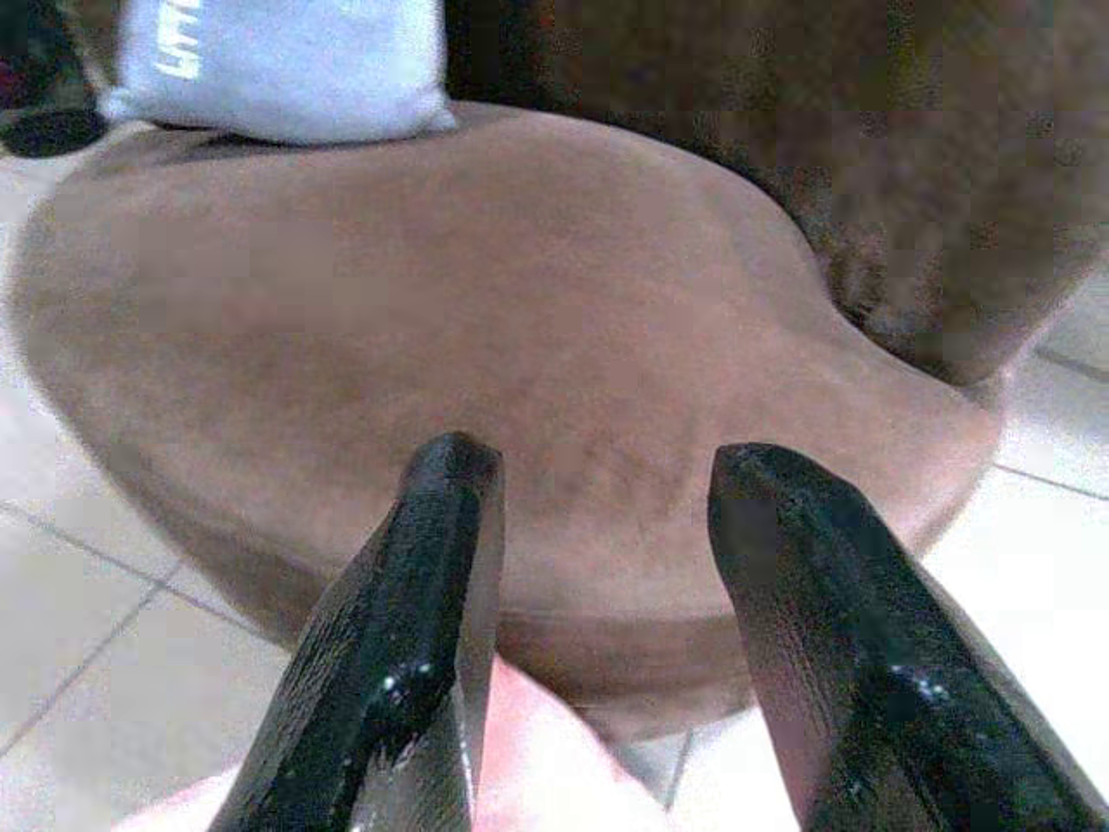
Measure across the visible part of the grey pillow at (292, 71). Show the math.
True span ~ 24.9 cm
Edge pixels: (120, 71), (442, 71)
Apparent span = 442 - 120 = 322 px
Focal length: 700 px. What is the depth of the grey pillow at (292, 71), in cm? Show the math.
Depth = focal length * true span / apparent span = 700 * 24.9 / 322 = 54.1 cm
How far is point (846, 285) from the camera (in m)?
0.471
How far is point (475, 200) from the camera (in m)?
0.514
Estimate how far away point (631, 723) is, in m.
0.500
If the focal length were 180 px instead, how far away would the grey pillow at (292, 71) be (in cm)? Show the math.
Depth = focal length * true span / apparent span = 180 * 24.9 / 322 = 13.9 cm
